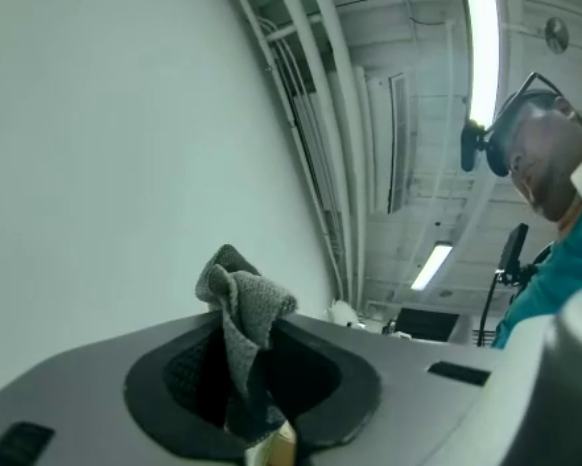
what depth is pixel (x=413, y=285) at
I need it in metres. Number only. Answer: 2.80
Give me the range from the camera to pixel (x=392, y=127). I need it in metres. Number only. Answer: 1.30
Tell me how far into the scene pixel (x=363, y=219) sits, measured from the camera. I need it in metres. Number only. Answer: 2.03
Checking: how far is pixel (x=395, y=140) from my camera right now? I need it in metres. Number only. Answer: 1.37
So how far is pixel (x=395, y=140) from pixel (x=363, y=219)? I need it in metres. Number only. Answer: 0.85
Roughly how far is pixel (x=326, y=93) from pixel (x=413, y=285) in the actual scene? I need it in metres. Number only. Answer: 2.81
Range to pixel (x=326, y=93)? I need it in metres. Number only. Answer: 1.12
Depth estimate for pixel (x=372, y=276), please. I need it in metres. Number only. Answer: 3.68
